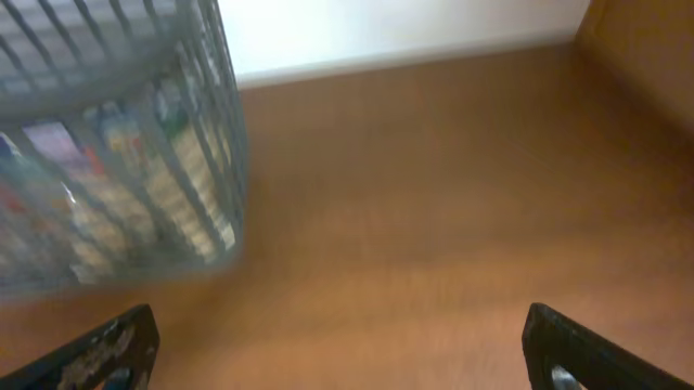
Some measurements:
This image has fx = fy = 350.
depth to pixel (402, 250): 39.8 centimetres
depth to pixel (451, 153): 48.6 centimetres
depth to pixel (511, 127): 51.0 centimetres
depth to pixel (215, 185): 31.7 centimetres
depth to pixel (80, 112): 19.7 centimetres
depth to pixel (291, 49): 61.9 centimetres
